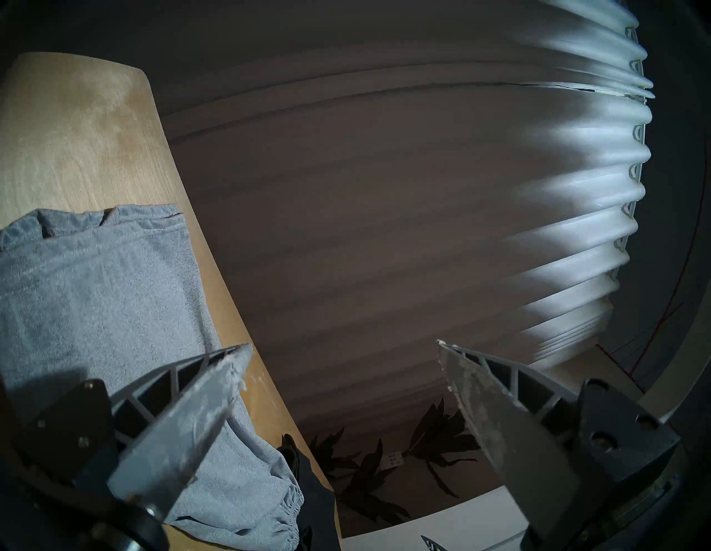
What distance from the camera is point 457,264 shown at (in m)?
1.149

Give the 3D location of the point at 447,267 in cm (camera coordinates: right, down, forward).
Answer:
(41.8, -2.6, 114.5)

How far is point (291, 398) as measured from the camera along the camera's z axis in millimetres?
1323

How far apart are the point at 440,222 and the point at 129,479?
1.098 meters

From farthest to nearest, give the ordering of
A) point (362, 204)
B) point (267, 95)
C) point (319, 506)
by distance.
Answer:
point (362, 204) > point (267, 95) > point (319, 506)

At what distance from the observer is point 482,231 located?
3.616ft

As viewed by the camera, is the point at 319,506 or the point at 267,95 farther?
the point at 267,95

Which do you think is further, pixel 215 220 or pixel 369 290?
pixel 369 290

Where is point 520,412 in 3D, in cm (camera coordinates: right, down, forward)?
(4.3, 3.5, 6.2)

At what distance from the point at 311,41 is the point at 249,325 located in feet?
3.247

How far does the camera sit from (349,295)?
110.5 cm

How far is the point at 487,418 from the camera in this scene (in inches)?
2.87

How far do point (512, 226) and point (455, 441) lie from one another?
3.729ft

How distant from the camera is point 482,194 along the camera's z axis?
3.345 feet

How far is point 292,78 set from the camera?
0.703m

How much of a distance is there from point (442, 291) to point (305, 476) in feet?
3.037

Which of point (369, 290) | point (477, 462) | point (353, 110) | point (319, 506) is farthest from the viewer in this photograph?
point (477, 462)

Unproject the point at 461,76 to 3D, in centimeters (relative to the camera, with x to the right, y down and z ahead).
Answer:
(35.8, -63.9, 78.5)

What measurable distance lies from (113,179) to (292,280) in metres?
0.828

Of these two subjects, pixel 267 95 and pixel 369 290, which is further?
pixel 369 290

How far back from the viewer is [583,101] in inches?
35.60

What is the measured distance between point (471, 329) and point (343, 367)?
682mm

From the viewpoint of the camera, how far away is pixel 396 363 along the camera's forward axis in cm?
134.9
